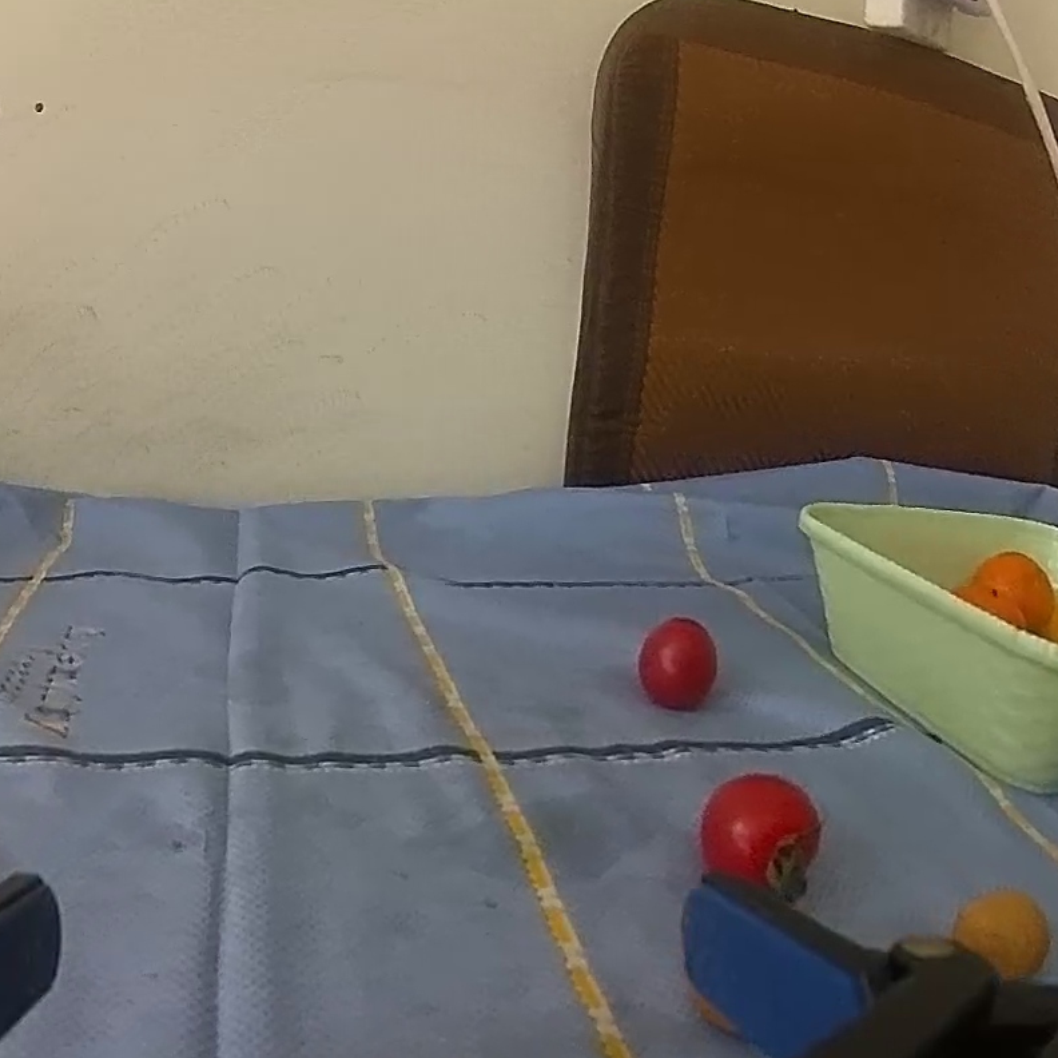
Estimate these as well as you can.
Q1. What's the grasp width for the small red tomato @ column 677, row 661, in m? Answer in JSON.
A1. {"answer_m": 0.027}

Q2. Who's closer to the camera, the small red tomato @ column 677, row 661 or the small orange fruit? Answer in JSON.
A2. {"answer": "small orange fruit"}

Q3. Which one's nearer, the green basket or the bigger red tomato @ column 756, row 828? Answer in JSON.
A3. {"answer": "bigger red tomato"}

